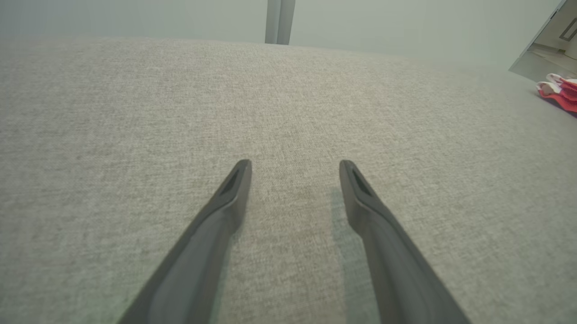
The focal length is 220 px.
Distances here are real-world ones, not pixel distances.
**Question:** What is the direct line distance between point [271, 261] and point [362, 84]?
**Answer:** 18 cm

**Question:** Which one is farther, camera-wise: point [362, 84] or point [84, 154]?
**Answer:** point [362, 84]

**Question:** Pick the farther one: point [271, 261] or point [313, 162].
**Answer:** point [313, 162]

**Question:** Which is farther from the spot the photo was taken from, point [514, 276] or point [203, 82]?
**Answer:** point [203, 82]

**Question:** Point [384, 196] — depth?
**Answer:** 12 cm

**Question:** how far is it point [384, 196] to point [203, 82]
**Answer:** 15 cm

